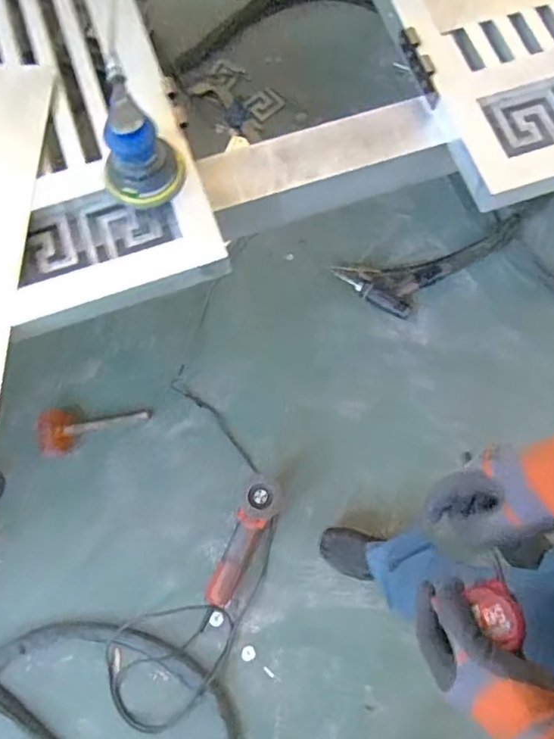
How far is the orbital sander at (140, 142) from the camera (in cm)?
78.5
